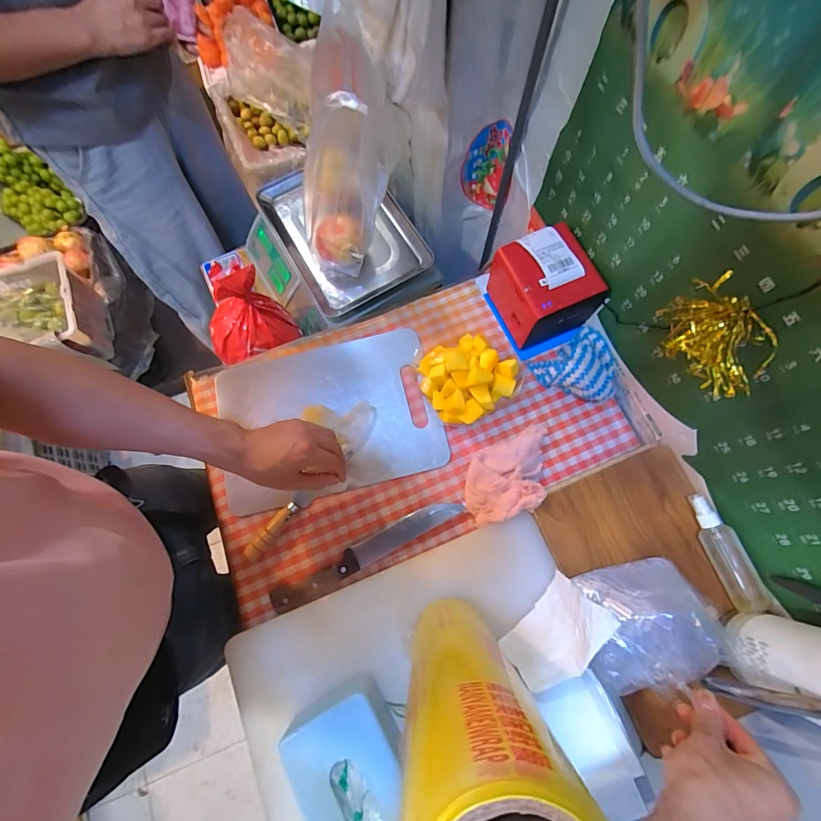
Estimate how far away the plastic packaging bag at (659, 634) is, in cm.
43.7
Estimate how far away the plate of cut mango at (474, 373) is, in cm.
59.0
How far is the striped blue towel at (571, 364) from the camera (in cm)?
58.6
